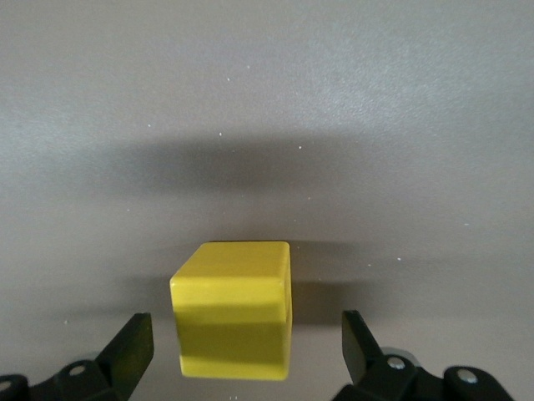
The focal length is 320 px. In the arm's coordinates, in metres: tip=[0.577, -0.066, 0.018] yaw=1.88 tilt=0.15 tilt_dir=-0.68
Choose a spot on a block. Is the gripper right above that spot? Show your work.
Block: at (230, 292)
Spot straight below the gripper: (247, 319)
Error right in the picture ≈ -0.003 m
Error up in the picture ≈ 0.025 m
Picture right, in the arm's axes = (cos(yaw), sin(yaw)) = (cos(1.88), sin(1.88)) = (-0.304, 0.953)
Picture up, in the arm's axes = (-sin(yaw), cos(yaw)) = (-0.953, -0.304)
Move = error right × picture right + error up × picture up = -0.003 × (-0.304, 0.953) + 0.025 × (-0.953, -0.304) = (-0.023, -0.010) m
New position = tip + move = (0.577, -0.066) + (-0.023, -0.010) = (0.554, -0.076) m
Distance to move = √((-0.023)² + (-0.010)²) = 0.025 m
Lined up (within 0.02 m)? 0.025 ≥ 0.02, so no
